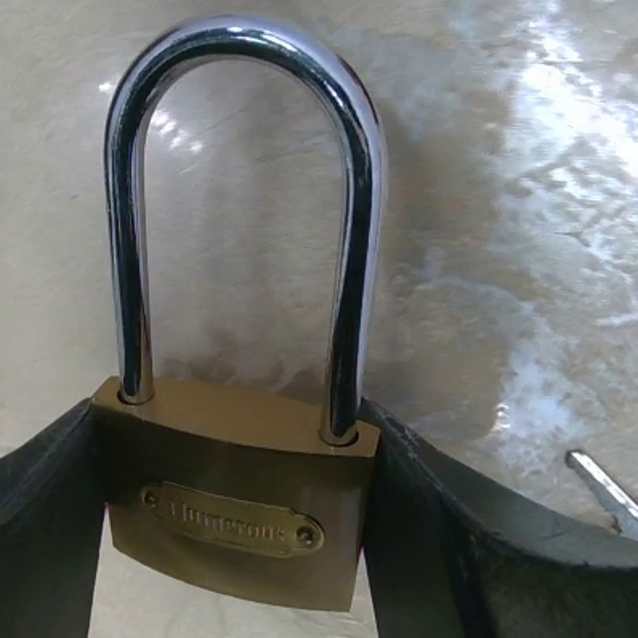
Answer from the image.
Pick whichever of the key at column 635, row 524 and the brass padlock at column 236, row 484 is closer to the fingertips. Answer in a sentence.
Answer: I'd say the brass padlock.
Along the approach axis only, how far from the fingertips to the curved shackle? Tell me briefly.
Answer: 0.3 inches along the approach axis.
How far left/right must the TCP travel to sit in line with the curved shackle? Tell me briefly.
Answer: 0.2 inches left to line up with the curved shackle.
